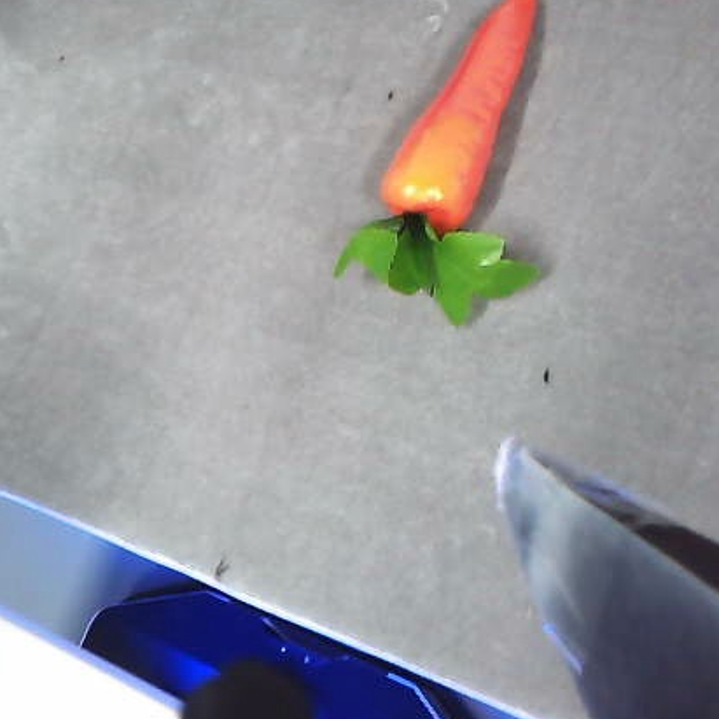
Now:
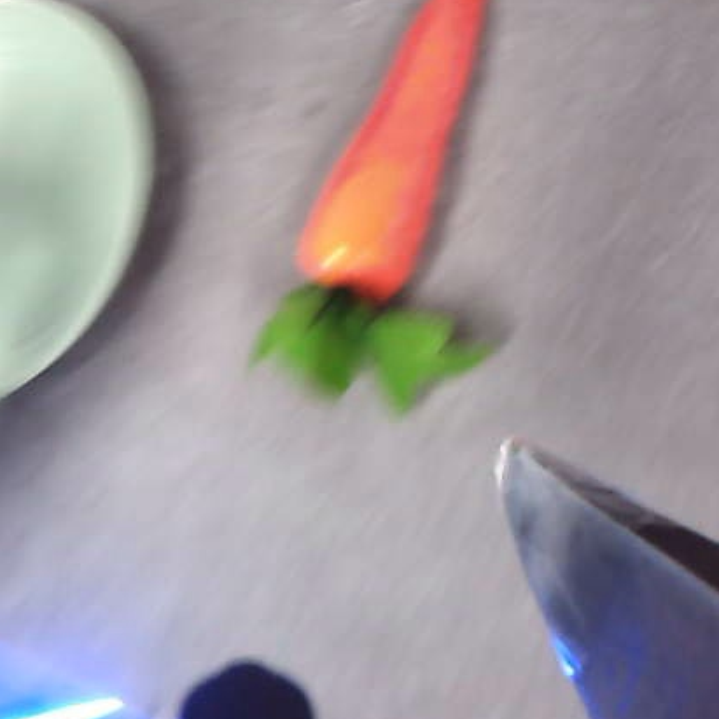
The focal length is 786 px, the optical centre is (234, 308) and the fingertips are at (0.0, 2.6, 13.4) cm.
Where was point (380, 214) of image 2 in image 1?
[451, 160]
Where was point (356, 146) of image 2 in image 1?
[428, 116]
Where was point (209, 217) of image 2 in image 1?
[298, 174]
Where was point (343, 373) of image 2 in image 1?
[414, 279]
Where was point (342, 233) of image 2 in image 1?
[418, 173]
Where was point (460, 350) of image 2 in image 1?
[517, 266]
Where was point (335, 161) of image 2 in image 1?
[408, 132]
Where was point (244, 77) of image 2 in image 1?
[330, 70]
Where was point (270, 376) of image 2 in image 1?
[346, 294]
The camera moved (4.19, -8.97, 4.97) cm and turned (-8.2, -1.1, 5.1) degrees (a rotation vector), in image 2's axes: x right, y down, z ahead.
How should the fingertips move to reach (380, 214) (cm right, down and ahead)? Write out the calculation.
In image 1: (451, 160)
Lens distortion: small
Corrected for the turn = (451, 160) rotated by (8.2, 1.1, -5.1) degrees = (457, 18)
Disparity in y = 18 − 214 = -196 px
Pixels from centre = 18 − 308 = -290 px
Depth = (focal length × move down − pixels from centre × move ahead) ÷ disparity = (786 × (-8.97) − (-290) × 4.97) ÷ (-196) = (-7050.42 − (-1441.3)) ÷ (-196) = -5609.12 ÷ (-196) = 28.6 cm
Right of the camera = (x − centre x) × depth ÷ focal length = (380 − 234) × 28.6 ÷ 786 = 5.3 cm
Down from the camera = (y − centre y) × depth ÷ focal length = (214 − 308) × 28.6 ÷ 786 = -3.4 cm
From the fingertips = (right, down, depth) − fingertips = (5.3, -3.4, 28.6) − (0.0, 2.6, 13.4) = (5.3, -6.0, 15.2) cm
Between the fingers? no
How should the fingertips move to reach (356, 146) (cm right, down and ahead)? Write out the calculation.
In image 1: (428, 116)
Lens distortion: small
Corrected for the turn = (428, 116) rotated by (8.2, 1.1, -5.1) degrees = (430, -28)
Disparity in y = -28 − 146 = -174 px
Pixels from centre = -28 − 308 = -336 px
Depth = (focal length × move down − pixels from centre × move ahead) ÷ disparity = (786 × (-8.97) − (-336) × 4.97) ÷ (-174) = (-7050.42 − (-1669.92)) ÷ (-174) = -5380.5 ÷ (-174) = 30.9 cm
Right of the camera = (x − centre x) × depth ÷ focal length = (356 − 234) × 30.9 ÷ 786 = 4.8 cm
Down from the camera = (y − centre y) × depth ÷ focal length = (146 − 308) × 30.9 ÷ 786 = -6.4 cm
From the fingertips = (right, down, depth) − fingertips = (4.8, -6.4, 30.9) − (0.0, 2.6, 13.4) = (4.8, -9.0, 17.5) cm
Between the fingers? no
